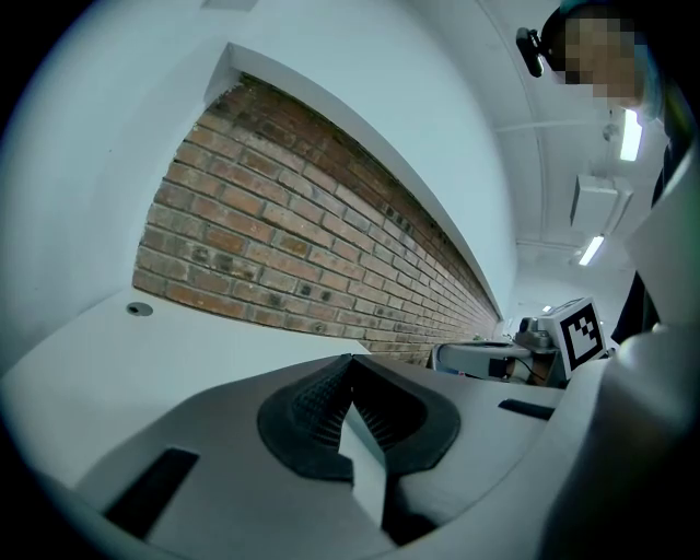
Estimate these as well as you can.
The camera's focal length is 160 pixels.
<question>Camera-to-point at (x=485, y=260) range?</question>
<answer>45 in.</answer>
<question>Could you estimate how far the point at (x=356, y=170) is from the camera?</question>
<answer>22 in.</answer>
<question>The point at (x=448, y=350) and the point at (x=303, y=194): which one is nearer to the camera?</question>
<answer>The point at (x=448, y=350).</answer>
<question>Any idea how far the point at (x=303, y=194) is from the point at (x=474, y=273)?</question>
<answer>67 in.</answer>
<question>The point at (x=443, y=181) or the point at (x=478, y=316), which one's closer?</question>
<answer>The point at (x=443, y=181).</answer>
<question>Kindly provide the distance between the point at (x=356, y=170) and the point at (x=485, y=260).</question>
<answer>50 in.</answer>
